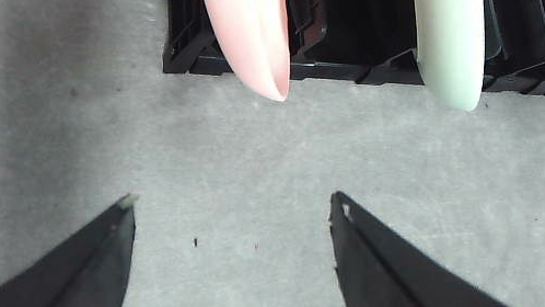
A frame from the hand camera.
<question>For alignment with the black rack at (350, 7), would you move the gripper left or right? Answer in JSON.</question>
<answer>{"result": "right"}</answer>
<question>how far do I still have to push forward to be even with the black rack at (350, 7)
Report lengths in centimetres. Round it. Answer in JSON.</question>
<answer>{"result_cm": 31}</answer>
